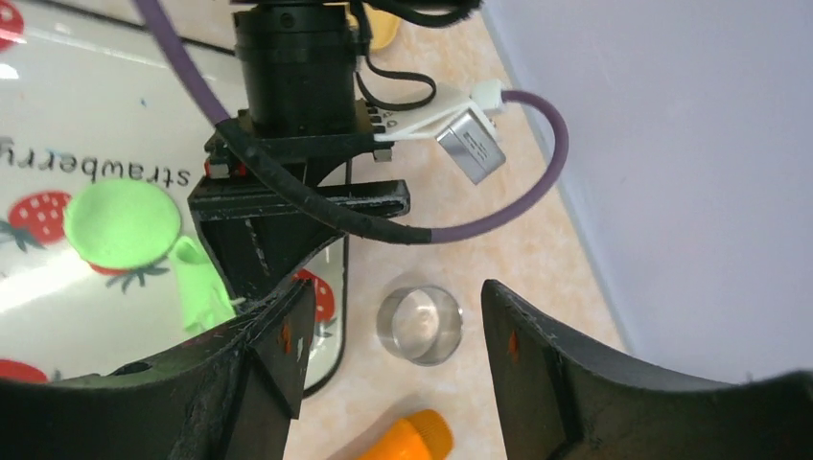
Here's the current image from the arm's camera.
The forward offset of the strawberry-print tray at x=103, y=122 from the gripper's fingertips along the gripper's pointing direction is 0.16 metres.
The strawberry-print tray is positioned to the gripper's left.
